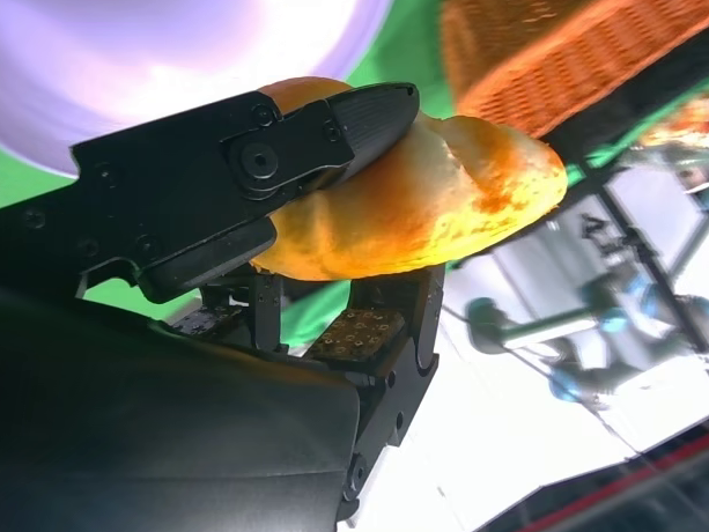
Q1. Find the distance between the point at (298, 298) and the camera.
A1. 88.6 cm

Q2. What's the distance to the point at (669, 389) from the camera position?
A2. 155.0 cm

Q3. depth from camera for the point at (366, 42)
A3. 26.0 cm

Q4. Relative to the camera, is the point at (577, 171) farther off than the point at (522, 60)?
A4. yep

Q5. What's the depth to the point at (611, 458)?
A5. 171.3 cm

